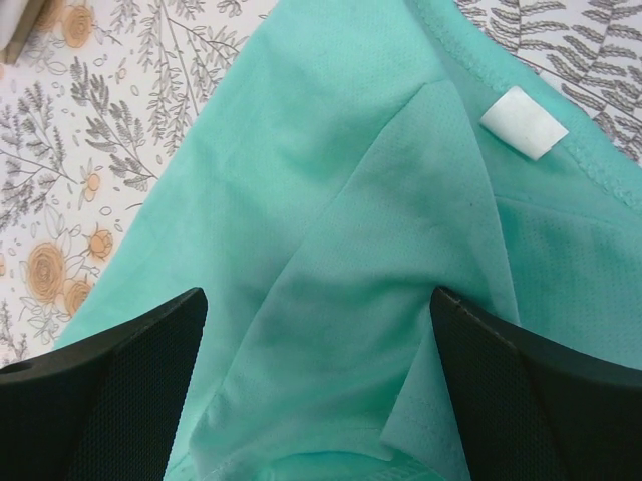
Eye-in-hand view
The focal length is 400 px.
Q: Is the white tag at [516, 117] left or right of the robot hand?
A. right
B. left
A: A
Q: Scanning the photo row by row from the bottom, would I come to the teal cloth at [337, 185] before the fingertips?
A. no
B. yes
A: A
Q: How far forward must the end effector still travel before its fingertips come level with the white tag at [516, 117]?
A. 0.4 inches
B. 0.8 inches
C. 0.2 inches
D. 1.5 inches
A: D
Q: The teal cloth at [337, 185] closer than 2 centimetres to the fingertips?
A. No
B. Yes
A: A
